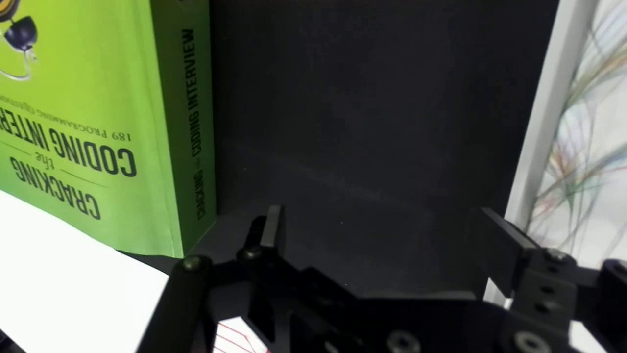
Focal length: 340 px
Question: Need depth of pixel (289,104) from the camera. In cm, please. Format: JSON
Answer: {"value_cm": 18}

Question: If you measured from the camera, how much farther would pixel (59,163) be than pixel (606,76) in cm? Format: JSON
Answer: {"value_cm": 6}

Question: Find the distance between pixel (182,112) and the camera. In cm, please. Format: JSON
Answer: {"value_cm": 17}

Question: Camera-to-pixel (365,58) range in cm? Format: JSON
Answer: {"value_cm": 16}

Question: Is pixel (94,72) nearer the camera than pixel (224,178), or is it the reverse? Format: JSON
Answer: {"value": "pixel (94,72)"}

